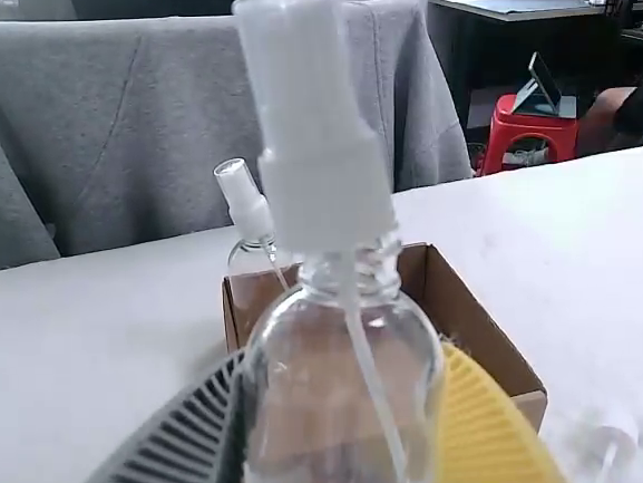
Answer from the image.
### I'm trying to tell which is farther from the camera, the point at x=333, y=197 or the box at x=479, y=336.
The box at x=479, y=336

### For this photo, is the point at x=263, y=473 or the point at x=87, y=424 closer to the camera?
The point at x=263, y=473

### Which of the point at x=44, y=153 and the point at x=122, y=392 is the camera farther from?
The point at x=44, y=153

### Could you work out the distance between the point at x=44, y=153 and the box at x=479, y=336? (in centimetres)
44.2 cm

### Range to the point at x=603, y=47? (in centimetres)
173.6 cm

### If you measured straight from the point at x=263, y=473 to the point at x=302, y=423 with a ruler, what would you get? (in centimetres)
2.0 cm

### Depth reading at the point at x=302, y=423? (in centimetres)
13.4 cm

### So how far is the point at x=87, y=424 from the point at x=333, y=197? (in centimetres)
29.1 cm

